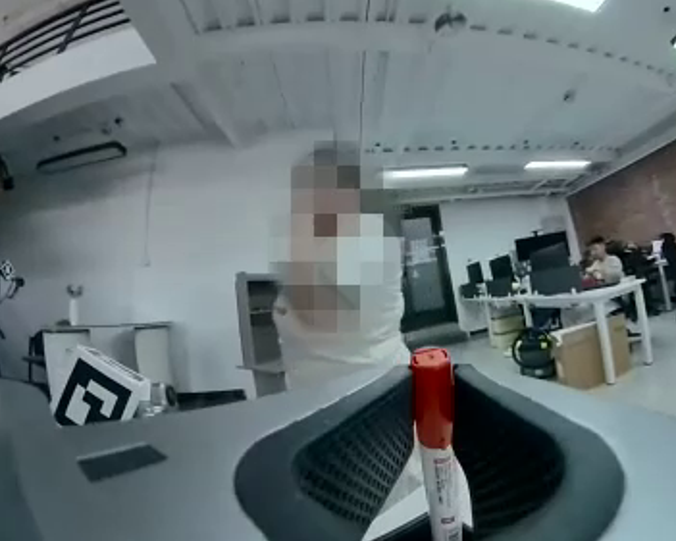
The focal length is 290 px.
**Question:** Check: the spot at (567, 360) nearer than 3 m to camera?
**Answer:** yes

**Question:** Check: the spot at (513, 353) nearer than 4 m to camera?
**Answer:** yes

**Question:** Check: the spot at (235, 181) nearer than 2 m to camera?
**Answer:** no

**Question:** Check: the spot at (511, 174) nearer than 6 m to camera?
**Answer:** yes

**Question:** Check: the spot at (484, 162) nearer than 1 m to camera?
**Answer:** no

